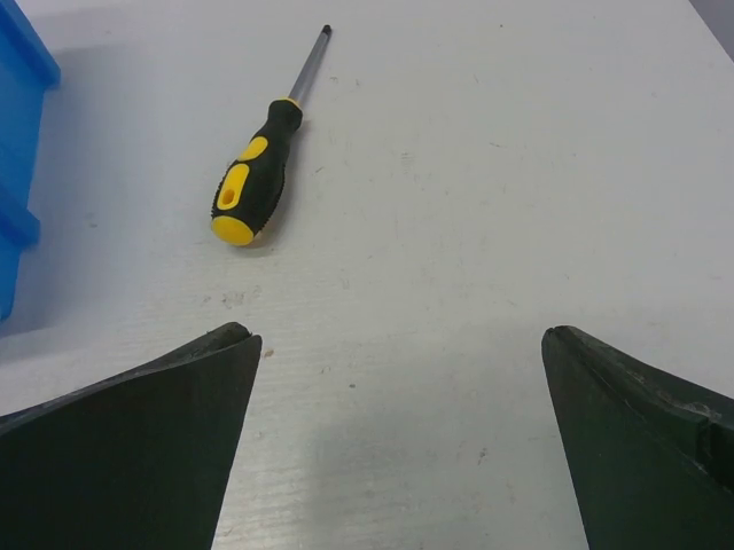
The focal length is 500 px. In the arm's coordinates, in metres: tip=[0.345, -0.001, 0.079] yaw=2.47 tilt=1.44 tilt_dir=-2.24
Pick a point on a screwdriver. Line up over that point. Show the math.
Screwdriver: pixel (252, 183)
Going straight down, the gripper lands at: (404, 413)
Gap right in the image ≈ -0.074 m
Gap up in the image ≈ 0.106 m
Image right, in the arm's axes = (cos(yaw), sin(yaw)) = (cos(2.47), sin(2.47)) = (-0.783, 0.622)
Image up, in the arm's axes = (-sin(yaw), cos(yaw)) = (-0.622, -0.783)
Move = gap right × image right + gap up × image up = -0.074 × (-0.783, 0.622) + 0.106 × (-0.622, -0.783) = (-0.008, -0.129) m
Target = tip + move = (0.345, -0.001) + (-0.008, -0.129) = (0.337, -0.130) m
Length of the move = √((-0.008)² + (-0.129)²) = 0.129 m
Lined up already (within 0.02 m)? 0.129 ≥ 0.02, so no
